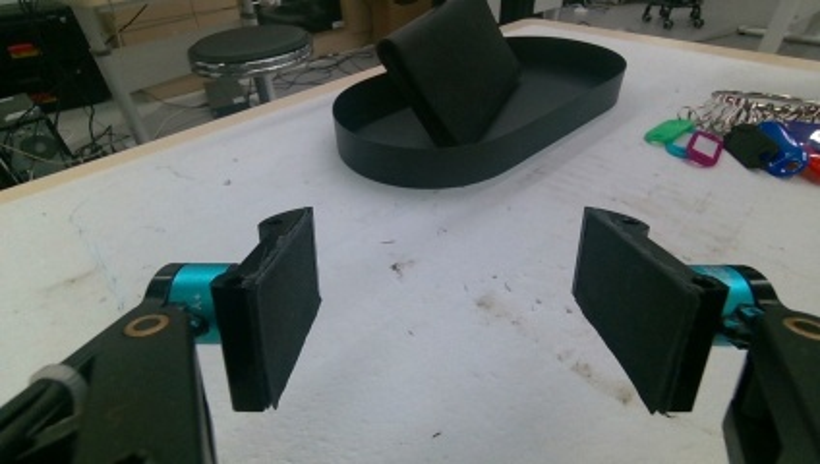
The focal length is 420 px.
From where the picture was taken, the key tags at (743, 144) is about 29.5 centimeters away.
